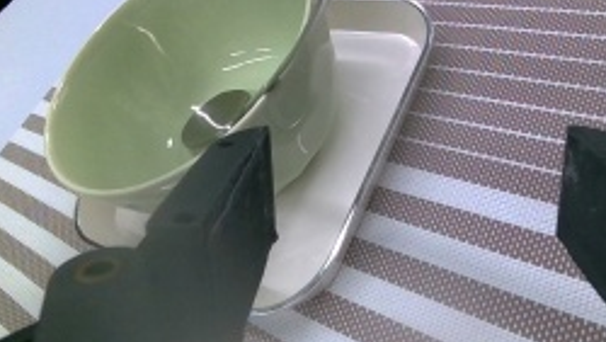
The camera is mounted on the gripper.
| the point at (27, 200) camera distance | 13 in |
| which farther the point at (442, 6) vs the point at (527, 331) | the point at (442, 6) |
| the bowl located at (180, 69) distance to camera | 10 in |
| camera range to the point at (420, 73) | 8 in |
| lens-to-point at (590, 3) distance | 8 in |
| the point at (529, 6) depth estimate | 9 in |
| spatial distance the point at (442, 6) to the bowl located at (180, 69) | 5 in |
